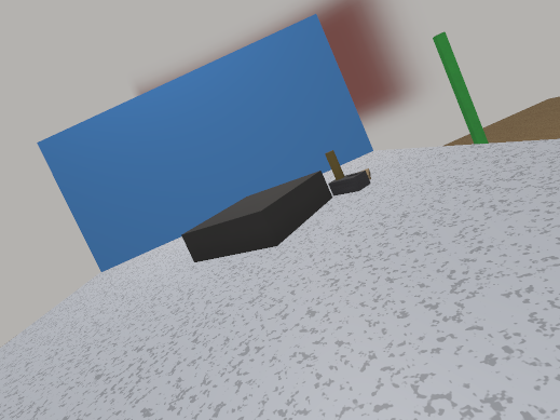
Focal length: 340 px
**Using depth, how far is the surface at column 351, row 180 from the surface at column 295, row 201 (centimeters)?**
14.2

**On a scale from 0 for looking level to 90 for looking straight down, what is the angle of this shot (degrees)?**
10

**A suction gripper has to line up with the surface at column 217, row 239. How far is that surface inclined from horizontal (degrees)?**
90

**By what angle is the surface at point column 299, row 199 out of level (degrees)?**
90

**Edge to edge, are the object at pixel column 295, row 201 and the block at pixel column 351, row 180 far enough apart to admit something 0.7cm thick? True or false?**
true

